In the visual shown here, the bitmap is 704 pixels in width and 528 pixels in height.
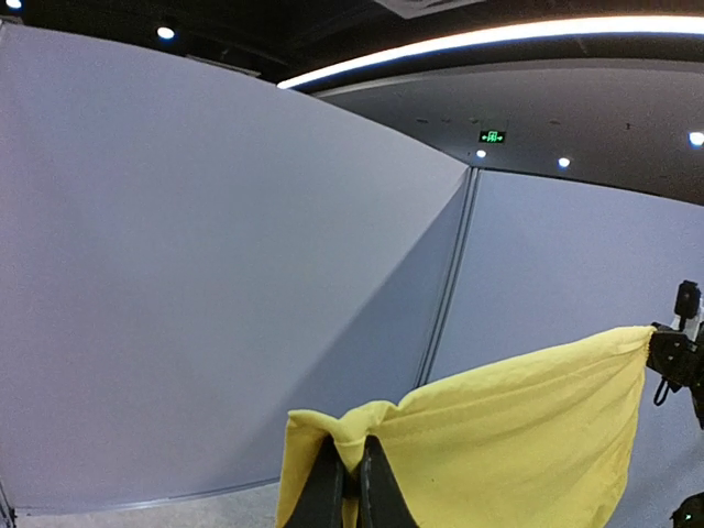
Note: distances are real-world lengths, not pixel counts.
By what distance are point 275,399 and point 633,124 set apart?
3.41 meters

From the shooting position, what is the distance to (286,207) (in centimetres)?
73.9

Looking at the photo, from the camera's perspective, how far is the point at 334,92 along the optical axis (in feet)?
12.40

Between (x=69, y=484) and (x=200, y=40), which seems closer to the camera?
(x=69, y=484)

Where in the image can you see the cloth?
(484, 440)

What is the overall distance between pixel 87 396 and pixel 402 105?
12.410 feet

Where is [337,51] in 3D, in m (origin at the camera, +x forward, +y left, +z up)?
(3.370, 0.123, 2.073)

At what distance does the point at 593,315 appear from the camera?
0.76 metres

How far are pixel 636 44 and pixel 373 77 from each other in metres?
2.46

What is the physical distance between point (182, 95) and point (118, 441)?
2.243 feet

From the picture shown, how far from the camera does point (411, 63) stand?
10.657 feet

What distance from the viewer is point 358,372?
98.0cm

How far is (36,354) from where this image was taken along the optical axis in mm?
485

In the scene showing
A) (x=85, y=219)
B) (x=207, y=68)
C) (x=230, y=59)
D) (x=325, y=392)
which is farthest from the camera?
(x=230, y=59)

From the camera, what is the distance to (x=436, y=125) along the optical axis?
389.5cm

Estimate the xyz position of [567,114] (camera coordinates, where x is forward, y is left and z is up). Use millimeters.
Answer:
(2773, -1927, 1267)

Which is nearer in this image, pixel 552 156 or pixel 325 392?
pixel 325 392

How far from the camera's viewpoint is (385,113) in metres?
3.98
